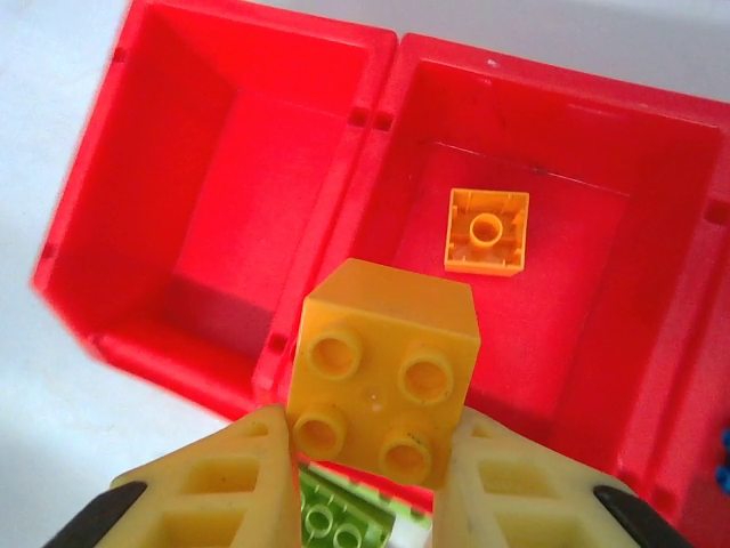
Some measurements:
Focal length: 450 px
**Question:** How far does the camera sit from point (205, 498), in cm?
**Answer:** Close to 6 centimeters.

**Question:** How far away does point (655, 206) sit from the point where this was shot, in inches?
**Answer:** Around 7 inches.

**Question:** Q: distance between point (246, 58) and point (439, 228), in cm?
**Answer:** Roughly 12 centimeters in a straight line.

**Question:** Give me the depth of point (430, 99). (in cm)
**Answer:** Its depth is about 18 centimeters.

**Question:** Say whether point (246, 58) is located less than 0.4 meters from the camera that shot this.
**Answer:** Yep.

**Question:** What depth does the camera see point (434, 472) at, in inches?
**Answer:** Somewhere near 3 inches.

